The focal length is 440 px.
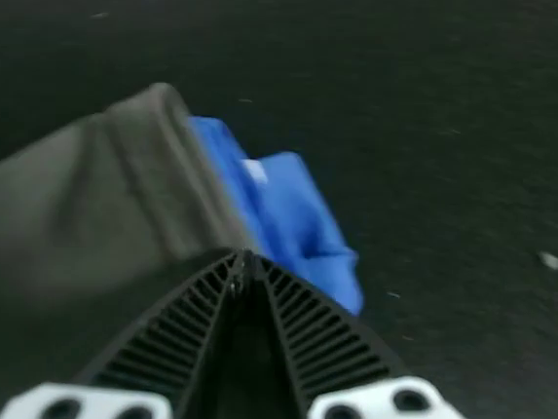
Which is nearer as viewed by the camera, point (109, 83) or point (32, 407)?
point (32, 407)

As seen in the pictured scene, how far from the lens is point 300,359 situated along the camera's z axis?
0.091 meters

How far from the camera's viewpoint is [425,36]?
8.81 inches

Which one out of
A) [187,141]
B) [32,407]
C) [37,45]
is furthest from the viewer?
[37,45]

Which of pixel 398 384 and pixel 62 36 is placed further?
pixel 62 36

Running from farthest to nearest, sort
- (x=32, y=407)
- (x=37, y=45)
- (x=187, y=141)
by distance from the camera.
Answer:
(x=37, y=45)
(x=187, y=141)
(x=32, y=407)

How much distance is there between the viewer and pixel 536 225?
0.627 ft

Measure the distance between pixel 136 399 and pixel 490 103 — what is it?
0.664 feet

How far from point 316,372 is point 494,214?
0.448 ft

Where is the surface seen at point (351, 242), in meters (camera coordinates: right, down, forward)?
(0.029, 0.013, 0.180)

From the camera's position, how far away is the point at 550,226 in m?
0.191

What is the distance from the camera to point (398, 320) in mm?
171

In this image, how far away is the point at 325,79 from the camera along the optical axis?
0.208 m

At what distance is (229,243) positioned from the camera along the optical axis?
5.69 inches

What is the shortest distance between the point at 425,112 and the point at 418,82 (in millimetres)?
17

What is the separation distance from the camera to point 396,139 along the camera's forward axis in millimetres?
200

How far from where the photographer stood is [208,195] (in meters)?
0.149

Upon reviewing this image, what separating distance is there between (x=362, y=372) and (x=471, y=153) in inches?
5.77

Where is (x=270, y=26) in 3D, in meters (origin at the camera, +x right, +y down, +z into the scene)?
(-0.004, -0.090, 0.216)

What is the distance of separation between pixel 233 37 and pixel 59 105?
0.085 m

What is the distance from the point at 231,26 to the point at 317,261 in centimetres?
13.0

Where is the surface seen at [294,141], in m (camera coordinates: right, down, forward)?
(0.007, -0.030, 0.194)

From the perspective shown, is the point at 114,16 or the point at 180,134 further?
the point at 114,16
